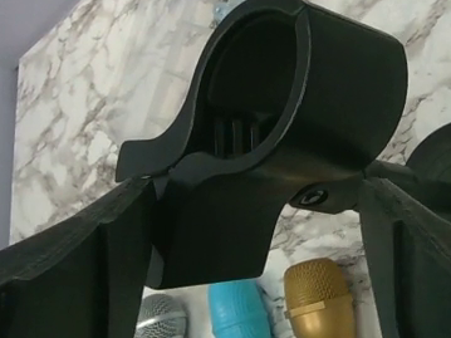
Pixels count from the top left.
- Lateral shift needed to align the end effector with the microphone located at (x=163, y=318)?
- Left 0.097 metres
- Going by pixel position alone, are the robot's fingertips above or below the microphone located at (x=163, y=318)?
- Above
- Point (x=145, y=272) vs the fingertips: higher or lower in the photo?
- Lower
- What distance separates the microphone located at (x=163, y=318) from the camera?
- Approximately 0.441 metres
